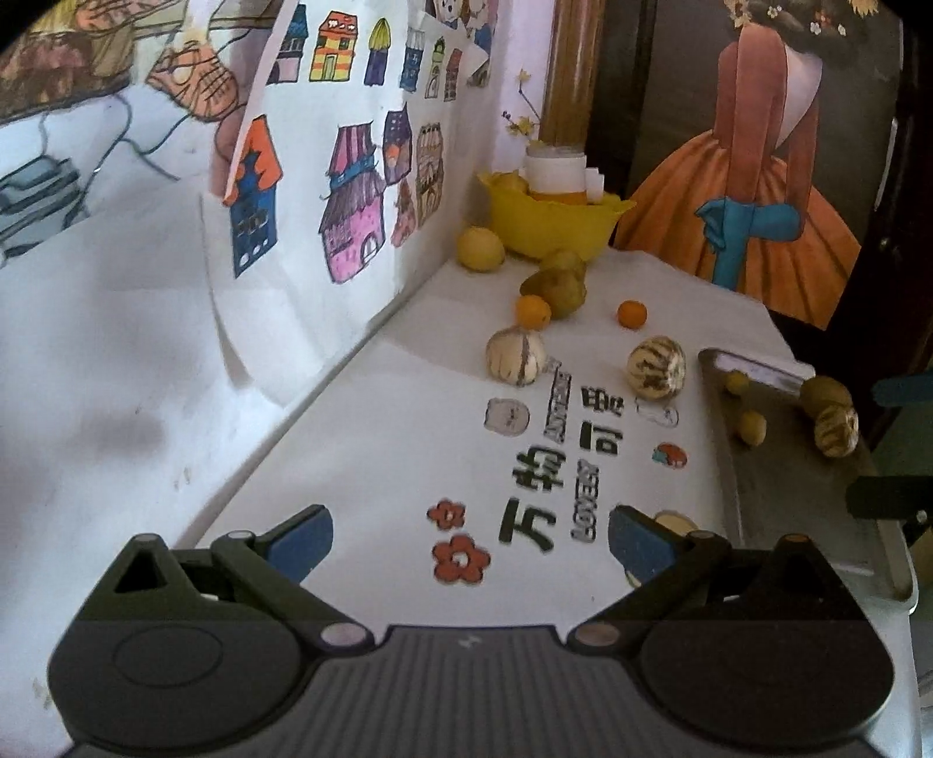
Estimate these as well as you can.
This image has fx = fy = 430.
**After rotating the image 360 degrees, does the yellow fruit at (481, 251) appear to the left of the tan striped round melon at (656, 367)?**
yes

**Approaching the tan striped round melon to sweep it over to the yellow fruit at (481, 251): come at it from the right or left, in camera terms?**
right

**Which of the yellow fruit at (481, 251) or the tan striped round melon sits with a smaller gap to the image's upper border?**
the yellow fruit

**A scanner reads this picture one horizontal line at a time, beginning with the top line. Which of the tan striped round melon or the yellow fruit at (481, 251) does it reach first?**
the yellow fruit

